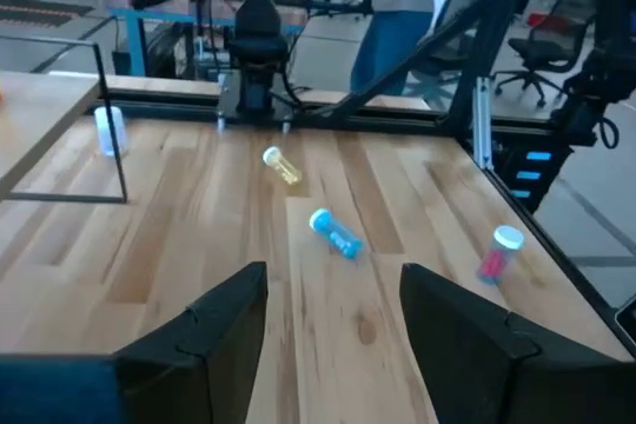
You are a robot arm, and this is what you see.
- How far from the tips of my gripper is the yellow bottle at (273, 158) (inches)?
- about 17.3 in
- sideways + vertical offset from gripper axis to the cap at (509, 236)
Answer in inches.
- right 7.6 in; down 3.7 in
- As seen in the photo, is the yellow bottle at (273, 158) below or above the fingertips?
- above
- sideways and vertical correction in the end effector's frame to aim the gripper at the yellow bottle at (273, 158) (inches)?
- left 2.3 in; down 2.0 in
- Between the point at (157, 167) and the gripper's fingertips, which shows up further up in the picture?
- the point at (157, 167)
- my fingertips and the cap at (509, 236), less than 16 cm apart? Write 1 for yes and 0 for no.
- 0
